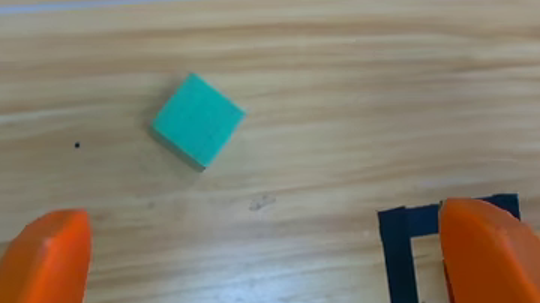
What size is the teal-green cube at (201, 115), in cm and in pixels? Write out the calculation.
Real span ≈ 4.4 cm
Opposite edges: (173, 152), (220, 91)
Span in pixels = √((220 - 173)² + (152 - 91)²) = 77 px
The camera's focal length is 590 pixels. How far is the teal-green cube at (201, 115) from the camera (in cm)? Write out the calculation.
Depth = focal length · real span / span in pixels = 590 · 4.4 / 77 = 33.7 cm
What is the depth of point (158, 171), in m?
0.376
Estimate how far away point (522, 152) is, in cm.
41.1
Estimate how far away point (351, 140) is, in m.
0.395
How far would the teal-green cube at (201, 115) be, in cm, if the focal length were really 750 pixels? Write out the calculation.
Depth = focal length · real span / span in pixels = 750 · 4.4 / 77 = 42.9 cm
